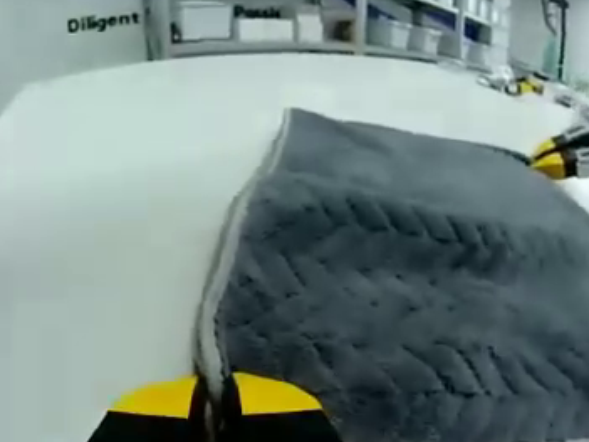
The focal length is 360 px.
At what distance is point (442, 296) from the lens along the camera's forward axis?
0.168 m

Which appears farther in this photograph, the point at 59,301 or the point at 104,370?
the point at 59,301

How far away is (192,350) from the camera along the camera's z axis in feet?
0.449

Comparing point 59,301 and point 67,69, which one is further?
point 67,69

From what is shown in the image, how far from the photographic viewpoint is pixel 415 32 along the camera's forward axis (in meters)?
3.081

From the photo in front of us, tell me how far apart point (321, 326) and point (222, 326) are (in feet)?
0.134

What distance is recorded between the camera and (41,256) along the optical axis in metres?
0.170

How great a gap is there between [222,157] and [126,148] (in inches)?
3.91

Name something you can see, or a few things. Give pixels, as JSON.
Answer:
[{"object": "grey towel", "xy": [437, 271]}]

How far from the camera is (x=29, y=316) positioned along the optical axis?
132 millimetres

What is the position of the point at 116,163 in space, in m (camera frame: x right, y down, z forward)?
(-0.156, -0.052, 0.285)

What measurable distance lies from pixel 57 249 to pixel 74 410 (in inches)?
4.44

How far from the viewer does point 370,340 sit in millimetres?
140

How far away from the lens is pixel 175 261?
185mm

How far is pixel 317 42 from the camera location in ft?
8.135

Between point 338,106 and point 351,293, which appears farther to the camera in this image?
point 338,106

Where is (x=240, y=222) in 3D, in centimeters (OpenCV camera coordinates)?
(-2.9, 0.1, 19.0)

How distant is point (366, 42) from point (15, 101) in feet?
10.484
